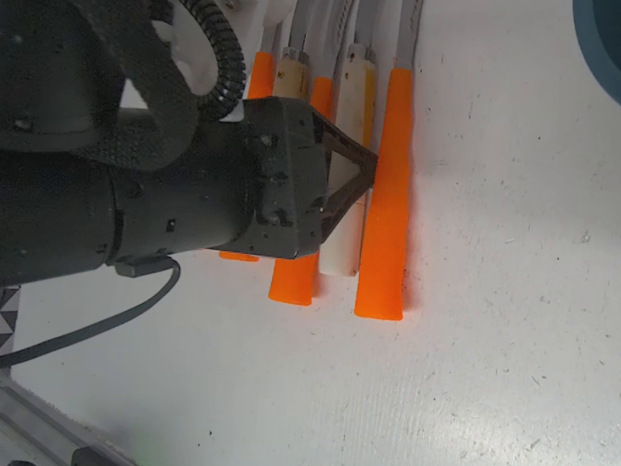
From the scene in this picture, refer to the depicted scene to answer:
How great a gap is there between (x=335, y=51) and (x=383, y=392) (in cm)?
21.4

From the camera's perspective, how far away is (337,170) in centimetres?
28.0

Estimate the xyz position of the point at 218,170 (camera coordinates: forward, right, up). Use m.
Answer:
(0.216, -0.035, 0.024)

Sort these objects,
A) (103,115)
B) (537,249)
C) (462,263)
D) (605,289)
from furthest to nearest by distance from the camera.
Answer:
(462,263), (537,249), (605,289), (103,115)

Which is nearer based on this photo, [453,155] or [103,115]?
[103,115]

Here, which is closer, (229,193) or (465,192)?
(229,193)

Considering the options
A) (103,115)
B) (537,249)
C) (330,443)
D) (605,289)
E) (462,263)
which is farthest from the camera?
(330,443)

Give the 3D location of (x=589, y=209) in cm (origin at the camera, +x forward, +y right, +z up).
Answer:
(21.7, 14.4, 1.1)

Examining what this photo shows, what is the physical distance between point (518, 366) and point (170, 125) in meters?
0.200

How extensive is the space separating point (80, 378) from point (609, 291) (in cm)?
50.2

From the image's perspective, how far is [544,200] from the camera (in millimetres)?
233

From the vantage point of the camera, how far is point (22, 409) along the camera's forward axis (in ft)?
2.011

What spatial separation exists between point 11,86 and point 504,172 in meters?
0.210

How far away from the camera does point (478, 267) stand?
0.843 ft

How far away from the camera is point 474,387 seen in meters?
0.256

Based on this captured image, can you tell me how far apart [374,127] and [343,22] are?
0.248 feet

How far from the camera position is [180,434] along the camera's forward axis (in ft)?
1.415

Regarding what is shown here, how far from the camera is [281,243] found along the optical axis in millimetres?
223

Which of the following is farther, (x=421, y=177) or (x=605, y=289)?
(x=421, y=177)

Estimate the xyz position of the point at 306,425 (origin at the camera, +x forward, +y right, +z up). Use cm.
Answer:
(34.0, 0.1, -12.6)

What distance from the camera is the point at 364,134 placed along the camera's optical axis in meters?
0.301

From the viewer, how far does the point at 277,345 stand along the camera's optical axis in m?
0.361

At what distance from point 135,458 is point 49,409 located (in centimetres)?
14.9
